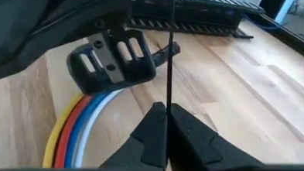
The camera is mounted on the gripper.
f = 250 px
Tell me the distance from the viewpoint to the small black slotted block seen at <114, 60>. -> Approx. 6.6 inches
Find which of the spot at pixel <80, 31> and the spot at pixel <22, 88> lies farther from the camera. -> The spot at pixel <22, 88>
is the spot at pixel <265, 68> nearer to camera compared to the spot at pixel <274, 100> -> No
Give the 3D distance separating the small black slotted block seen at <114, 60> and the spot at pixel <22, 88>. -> Approx. 3.6 inches
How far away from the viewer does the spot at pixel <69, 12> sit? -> Approx. 4.2 inches
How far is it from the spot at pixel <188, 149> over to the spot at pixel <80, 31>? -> Approx. 3.7 inches
